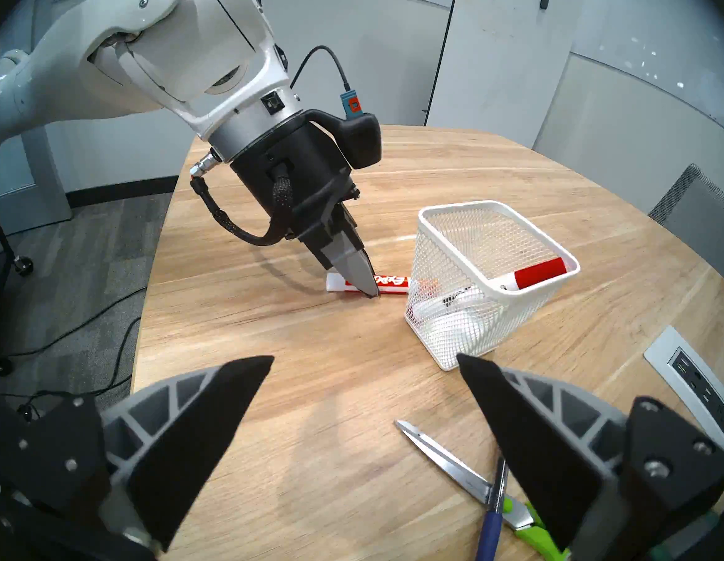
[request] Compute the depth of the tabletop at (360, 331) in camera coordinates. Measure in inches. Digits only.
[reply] 10.7
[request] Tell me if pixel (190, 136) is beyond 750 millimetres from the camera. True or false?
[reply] true
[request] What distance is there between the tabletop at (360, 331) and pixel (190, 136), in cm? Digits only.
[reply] 193.6
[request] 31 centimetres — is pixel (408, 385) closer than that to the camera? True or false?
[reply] true
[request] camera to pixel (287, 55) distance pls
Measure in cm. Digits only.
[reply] 157.7
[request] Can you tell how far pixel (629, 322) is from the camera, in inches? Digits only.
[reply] 13.2
